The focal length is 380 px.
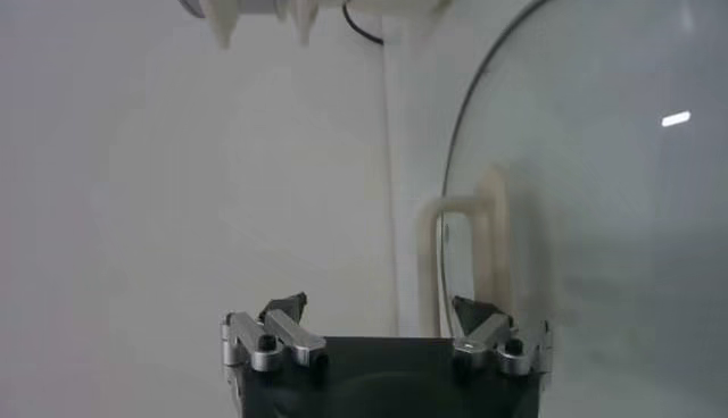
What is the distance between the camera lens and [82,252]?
0.513m

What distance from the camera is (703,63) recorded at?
0.124 metres

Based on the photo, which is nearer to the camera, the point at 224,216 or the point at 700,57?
the point at 700,57

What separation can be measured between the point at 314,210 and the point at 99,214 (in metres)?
0.300

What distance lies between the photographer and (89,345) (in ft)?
1.653

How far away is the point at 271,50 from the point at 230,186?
217mm

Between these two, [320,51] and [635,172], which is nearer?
[635,172]

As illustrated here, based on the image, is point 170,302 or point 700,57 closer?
point 700,57

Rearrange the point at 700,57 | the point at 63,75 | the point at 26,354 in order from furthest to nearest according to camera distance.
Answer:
the point at 63,75 > the point at 26,354 > the point at 700,57

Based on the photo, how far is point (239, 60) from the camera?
22.04 inches

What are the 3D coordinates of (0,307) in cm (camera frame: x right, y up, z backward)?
(-49.0, -12.9, -49.8)

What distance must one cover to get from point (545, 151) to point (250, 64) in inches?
19.12

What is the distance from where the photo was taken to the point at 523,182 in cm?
22.7

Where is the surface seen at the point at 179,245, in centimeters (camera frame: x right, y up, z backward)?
(-26.4, -5.0, -52.7)

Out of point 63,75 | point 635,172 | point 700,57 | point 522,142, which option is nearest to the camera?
point 700,57

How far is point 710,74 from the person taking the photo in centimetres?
12.2

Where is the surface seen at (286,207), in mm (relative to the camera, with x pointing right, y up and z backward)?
(-116, 5, -547)

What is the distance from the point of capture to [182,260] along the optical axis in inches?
20.70

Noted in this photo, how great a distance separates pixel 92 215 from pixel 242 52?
0.317m

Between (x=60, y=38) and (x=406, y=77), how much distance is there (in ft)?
1.671

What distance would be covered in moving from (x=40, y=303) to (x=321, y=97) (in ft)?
1.584

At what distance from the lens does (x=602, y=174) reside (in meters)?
0.168

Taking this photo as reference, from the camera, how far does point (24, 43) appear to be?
53.4cm
